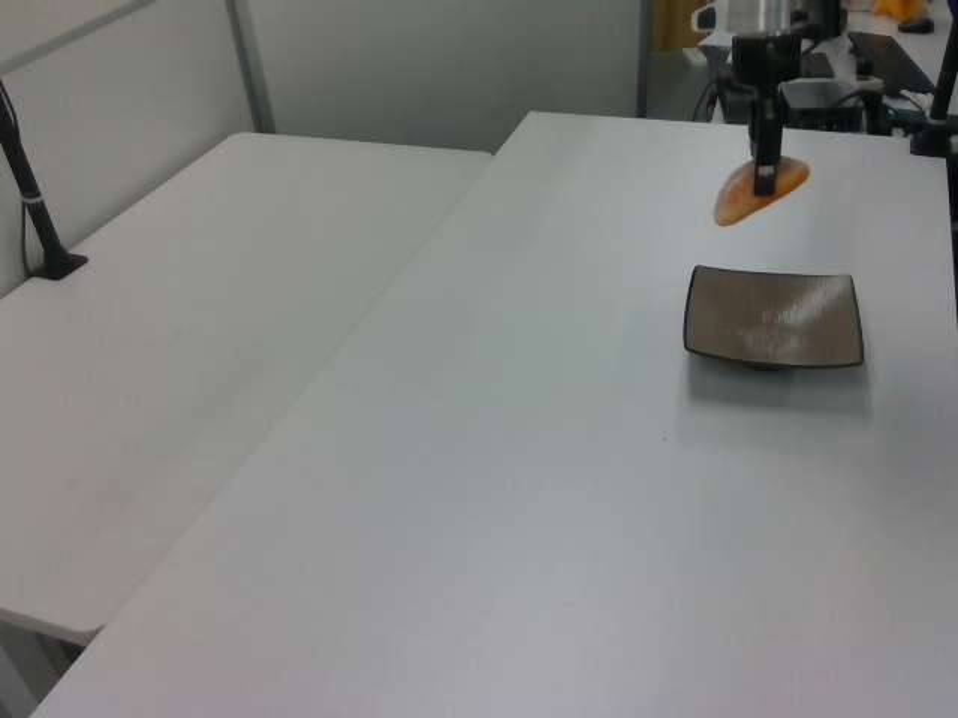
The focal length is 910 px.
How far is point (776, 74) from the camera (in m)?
1.011
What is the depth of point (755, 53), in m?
1.007
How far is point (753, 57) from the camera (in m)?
1.011
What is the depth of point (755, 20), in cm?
98.8
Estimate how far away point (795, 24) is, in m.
0.989
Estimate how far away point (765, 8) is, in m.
0.979
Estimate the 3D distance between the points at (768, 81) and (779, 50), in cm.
3.4
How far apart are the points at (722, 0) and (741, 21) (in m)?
0.040
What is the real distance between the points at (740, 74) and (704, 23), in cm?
8.0
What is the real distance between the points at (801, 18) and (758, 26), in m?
0.045
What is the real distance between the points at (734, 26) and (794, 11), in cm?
6.3
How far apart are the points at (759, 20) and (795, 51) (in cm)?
5.9
